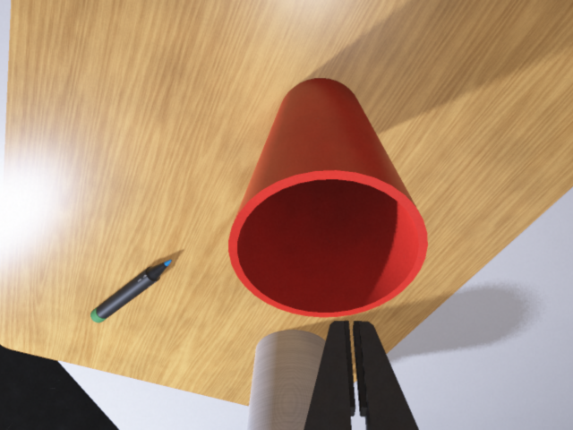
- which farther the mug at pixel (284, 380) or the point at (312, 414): the mug at pixel (284, 380)
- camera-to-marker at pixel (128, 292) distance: 30.4 cm
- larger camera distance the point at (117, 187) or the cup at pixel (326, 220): the point at (117, 187)
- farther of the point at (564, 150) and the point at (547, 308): the point at (547, 308)
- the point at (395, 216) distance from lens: 15.5 cm
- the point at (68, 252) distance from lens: 29.7 cm
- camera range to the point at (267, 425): 28.5 cm
